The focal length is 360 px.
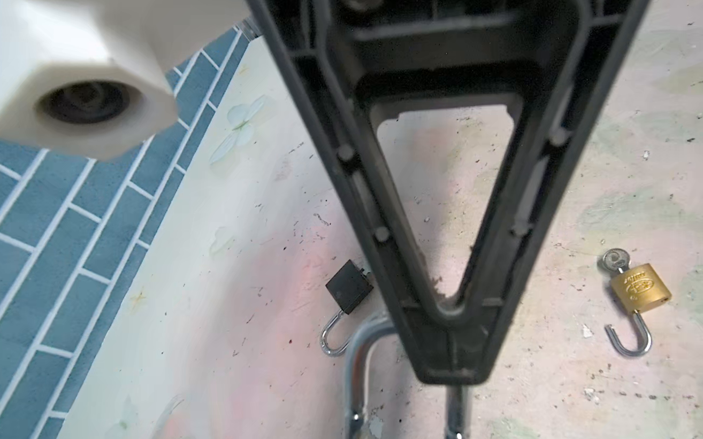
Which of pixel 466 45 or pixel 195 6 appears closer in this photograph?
pixel 466 45

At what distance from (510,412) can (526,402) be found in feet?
0.033

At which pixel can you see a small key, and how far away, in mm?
(614, 259), 184 mm

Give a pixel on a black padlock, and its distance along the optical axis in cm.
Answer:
[348,290], 27.6 cm

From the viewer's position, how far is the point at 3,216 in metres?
0.447

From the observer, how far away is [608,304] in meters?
0.178

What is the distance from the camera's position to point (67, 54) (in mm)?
84

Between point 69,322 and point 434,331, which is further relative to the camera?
point 69,322

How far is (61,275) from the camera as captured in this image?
0.477m

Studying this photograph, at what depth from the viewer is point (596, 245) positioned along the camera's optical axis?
0.198 m

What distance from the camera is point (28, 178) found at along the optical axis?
469mm

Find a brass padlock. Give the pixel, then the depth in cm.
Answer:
(639, 286), 16.7 cm

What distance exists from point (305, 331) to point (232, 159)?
0.298 metres

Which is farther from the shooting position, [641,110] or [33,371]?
[33,371]

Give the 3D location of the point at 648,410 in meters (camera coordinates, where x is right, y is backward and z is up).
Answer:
(0.142, -0.144, -0.085)

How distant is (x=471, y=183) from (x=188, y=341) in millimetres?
308

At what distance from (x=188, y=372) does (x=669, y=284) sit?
38.4 cm

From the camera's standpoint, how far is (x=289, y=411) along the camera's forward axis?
0.261m

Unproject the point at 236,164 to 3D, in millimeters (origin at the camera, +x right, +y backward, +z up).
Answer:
(-145, -505, 61)

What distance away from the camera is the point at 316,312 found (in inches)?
11.70
